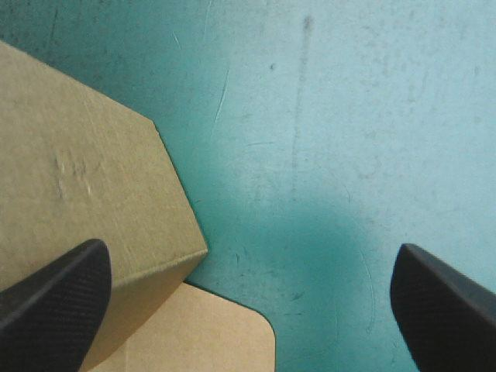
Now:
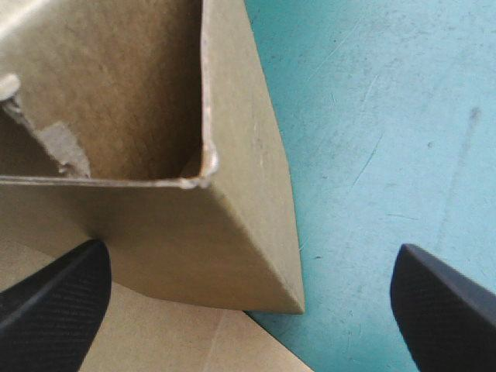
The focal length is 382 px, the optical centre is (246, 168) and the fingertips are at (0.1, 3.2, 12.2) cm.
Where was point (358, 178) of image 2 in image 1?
[216, 117]
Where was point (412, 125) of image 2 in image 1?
[254, 50]
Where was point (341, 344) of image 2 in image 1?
[232, 266]
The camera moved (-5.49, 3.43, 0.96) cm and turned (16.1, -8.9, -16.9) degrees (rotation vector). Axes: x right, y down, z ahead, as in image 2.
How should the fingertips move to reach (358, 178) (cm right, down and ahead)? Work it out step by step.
In image 1: (216, 117)
Lens distortion: small
Without the rotation = (216, 117) rotated by (-16.1, 8.9, 16.9) degrees = (275, 226)
Shift in x = 275 - 358 = -83 px
Pixels from centre = 275 - 246 = 29 px
Depth = (focal length * move right - pixels from centre * move ahead) / shift = (382 * (-5.49) - 29 * 0.96) / (-83) = (-2097.18 - 27.84) / (-83) = -2125.02 / (-83) = 25.6 cm
Right of the camera = (x - centre x) * depth / focal length = (358 - 246) * 25.6 / 382 = 7.5 cm
Down from the camera = (y - centre y) * depth / focal length = (178 - 168) * 25.6 / 382 = 0.7 cm
Offset = (right, down, depth) - fingertips = (7.5, 0.7, 25.6) - (0.1, 3.2, 12.2) = (7.4, -2.5, 13.4) cm
Is that point where the fingertips would close? no
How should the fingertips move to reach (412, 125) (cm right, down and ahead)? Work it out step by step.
In image 1: (254, 50)
Lens distortion: small
Without the rotation = (254, 50) rotated by (-16.1, 8.9, 16.9) degrees = (330, 174)
Shift in x = 330 - 412 = -82 px
Pixels from centre = 330 - 246 = 84 px
Depth = (focal length * move right - pixels from centre * move ahead) / shift = (382 * (-5.49) - 84 * 0.96) / (-82) = (-2097.18 - 80.64) / (-82) = -2177.82 / (-82) = 26.6 cm
Right of the camera ≈ 11.4 cm
Down from the camera ≈ -3.0 cm
Offset = (right, down, depth) - fingertips = (11.4, -3.0, 26.6) - (0.1, 3.2, 12.2) = (11.3, -6.2, 14.4) cm
Is that point where the fingertips would close? no
